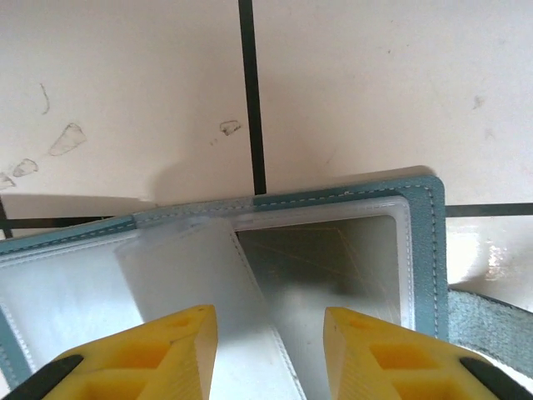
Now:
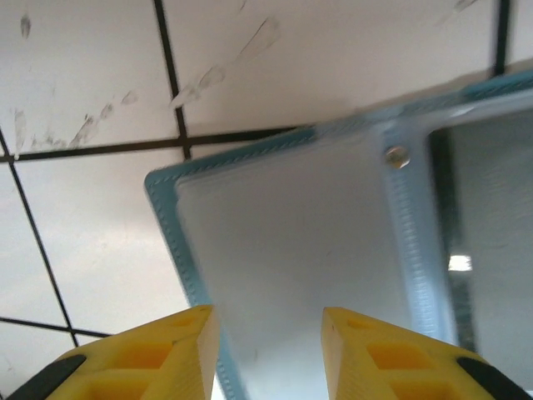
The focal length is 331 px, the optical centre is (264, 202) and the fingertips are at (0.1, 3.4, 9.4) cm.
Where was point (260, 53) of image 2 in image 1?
[68, 152]
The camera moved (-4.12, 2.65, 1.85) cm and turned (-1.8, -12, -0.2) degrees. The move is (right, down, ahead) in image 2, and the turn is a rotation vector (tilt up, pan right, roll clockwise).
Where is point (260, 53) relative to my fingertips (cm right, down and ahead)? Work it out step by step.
In image 1: (68, 152)
Lens distortion: small
Without the rotation = (68, 152) rotated by (1.8, 12, 0.2) degrees = (152, 146)
Shift in x = 152 − 260 = -108 px
Pixels from centre = 152 − 264 = -112 px
Depth = (focal length × move right − pixels from centre × move ahead) / shift = (331 × (-4.12) − (-112) × 1.85) / (-108) = (-1363.72 − (-207.2)) / (-108) = -1156.52 / (-108) = 10.7 cm
Right of the camera = (x − centre x) × depth / focal length = (260 − 264) × 10.7 / 331 = -0.1 cm
Down from the camera = (y − centre y) × depth / focal length = (53 − 202) × 10.7 / 331 = -4.8 cm
Offset = (right, down, depth) − fingertips = (-0.1, -4.8, 10.7) − (0.1, 3.4, 9.4) = (-0.2, -8.2, 1.3) cm
Between the fingers? no
